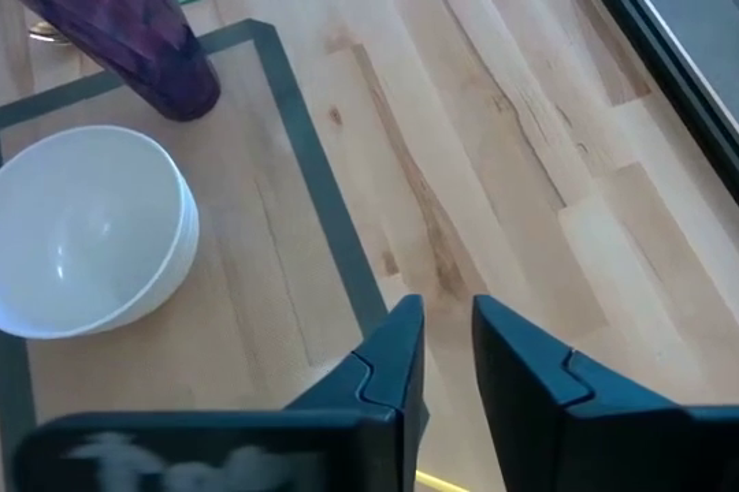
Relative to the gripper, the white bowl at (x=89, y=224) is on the left.
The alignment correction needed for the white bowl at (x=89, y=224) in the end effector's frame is 26 centimetres to the left and 5 centimetres down.
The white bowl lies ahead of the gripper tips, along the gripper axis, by 23 centimetres.
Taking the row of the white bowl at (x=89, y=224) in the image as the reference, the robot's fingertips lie below it.
